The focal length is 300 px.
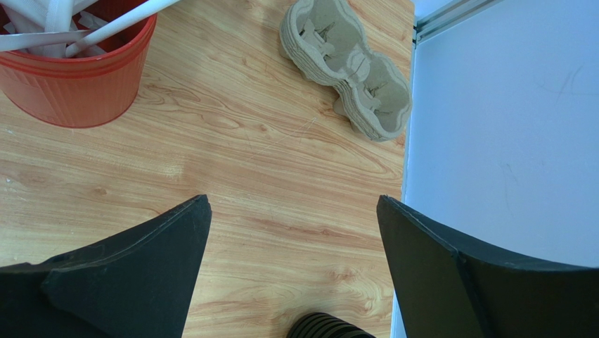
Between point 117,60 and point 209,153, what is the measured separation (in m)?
0.17

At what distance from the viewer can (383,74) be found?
0.42 meters

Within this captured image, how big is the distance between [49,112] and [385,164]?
0.42 meters

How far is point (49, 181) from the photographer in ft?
0.84

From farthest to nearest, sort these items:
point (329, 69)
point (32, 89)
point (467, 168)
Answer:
1. point (467, 168)
2. point (329, 69)
3. point (32, 89)

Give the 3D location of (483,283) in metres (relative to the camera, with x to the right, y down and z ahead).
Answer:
(0.041, 0.026, 0.066)

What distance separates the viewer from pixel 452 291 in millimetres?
80

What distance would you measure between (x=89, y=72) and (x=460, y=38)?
59.2cm

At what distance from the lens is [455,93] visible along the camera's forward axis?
1.737ft

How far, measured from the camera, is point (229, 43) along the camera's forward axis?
0.36 metres

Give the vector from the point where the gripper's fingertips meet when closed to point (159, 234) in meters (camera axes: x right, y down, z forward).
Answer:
(-0.042, 0.004, -0.054)

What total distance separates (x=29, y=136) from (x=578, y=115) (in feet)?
1.96

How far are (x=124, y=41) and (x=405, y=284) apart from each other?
0.22 metres

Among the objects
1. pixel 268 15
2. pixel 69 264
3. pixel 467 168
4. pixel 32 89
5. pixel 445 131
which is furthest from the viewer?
pixel 445 131

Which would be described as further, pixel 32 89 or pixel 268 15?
pixel 268 15

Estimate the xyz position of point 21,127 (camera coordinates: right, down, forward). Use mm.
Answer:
(-230, -33, 251)

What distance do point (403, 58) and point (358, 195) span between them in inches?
10.64

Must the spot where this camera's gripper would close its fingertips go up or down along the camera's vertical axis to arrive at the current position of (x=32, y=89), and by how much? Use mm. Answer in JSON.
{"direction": "up", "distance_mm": 64}

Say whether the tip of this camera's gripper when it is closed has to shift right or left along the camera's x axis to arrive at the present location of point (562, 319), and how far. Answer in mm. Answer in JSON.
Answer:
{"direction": "right", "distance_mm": 46}

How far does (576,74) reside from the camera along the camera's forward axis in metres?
0.39

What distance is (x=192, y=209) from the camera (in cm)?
12.4

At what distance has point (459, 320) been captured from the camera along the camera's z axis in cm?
7.6

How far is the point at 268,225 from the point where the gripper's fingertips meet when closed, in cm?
22.3

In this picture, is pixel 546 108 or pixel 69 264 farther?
pixel 546 108

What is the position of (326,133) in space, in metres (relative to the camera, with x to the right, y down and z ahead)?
(0.043, -0.047, 0.426)

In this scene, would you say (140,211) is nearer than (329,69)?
Yes

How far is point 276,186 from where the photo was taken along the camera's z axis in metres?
0.38
